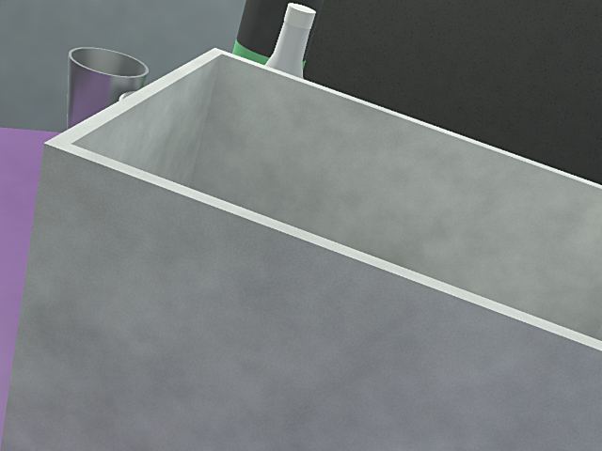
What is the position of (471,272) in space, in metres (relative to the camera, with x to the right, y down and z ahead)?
(0.141, 0.038, 0.611)

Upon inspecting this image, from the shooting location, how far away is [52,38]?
1.153 m

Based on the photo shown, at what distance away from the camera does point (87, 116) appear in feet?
2.648

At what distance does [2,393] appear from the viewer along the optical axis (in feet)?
1.665

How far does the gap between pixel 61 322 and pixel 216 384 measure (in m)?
0.091

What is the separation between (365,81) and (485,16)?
2.249 ft

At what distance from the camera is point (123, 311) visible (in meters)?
0.390

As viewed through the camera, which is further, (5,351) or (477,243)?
(477,243)

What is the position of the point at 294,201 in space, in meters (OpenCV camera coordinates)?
(-0.005, -0.020, 0.621)

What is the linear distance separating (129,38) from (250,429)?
93.7 centimetres

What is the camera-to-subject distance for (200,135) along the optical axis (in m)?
0.612

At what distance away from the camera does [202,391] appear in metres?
0.400

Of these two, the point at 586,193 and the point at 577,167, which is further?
the point at 577,167

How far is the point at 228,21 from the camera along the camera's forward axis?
126.1cm

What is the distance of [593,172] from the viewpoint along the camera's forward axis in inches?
150.76

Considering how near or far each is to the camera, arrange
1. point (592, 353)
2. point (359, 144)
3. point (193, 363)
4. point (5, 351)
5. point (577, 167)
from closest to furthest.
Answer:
point (592, 353)
point (193, 363)
point (5, 351)
point (359, 144)
point (577, 167)

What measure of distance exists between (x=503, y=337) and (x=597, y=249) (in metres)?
0.272

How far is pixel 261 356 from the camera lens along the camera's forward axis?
0.382 m

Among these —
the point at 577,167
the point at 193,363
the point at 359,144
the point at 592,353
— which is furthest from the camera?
the point at 577,167

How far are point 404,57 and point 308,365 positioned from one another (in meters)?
3.615

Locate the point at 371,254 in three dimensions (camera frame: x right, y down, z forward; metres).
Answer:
(0.059, 0.024, 0.624)

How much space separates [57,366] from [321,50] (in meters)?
3.650
